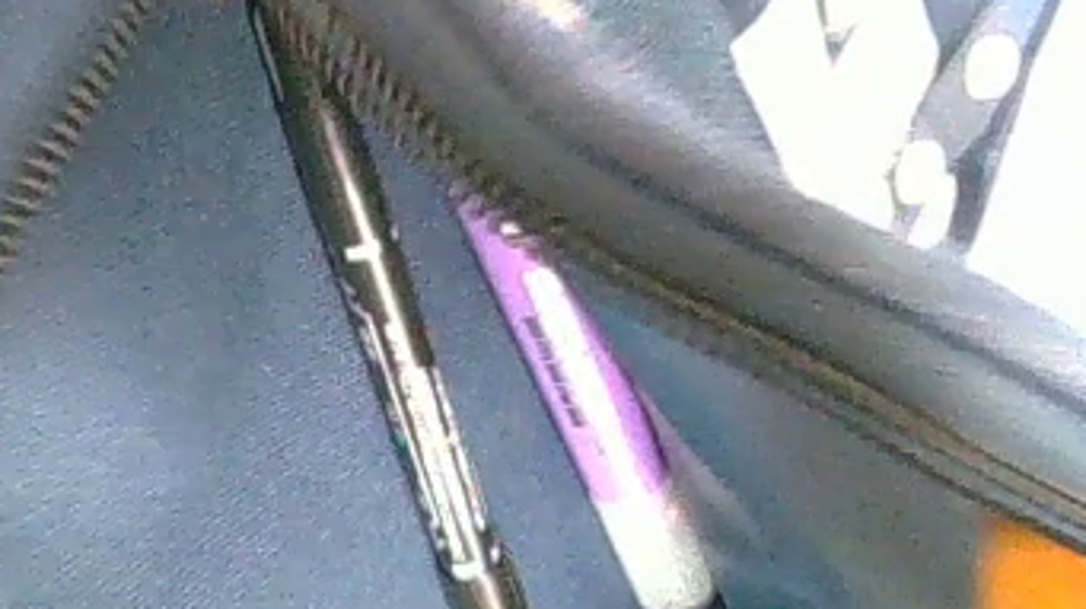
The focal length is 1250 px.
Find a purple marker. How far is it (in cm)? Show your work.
Pixel: (568, 387)
Endpoints: (555, 419), (627, 385)
Span in the image = sqrt((627 - 555)**2 + (419 - 385)**2) = 80 px
Physical span ~ 1.3 cm
Distance = focal length * physical span / span in the image = 1250 * 1.3 / 80 = 20.3 cm
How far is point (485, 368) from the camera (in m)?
0.19
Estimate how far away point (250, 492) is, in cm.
17.0
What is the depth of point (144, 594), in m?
0.16
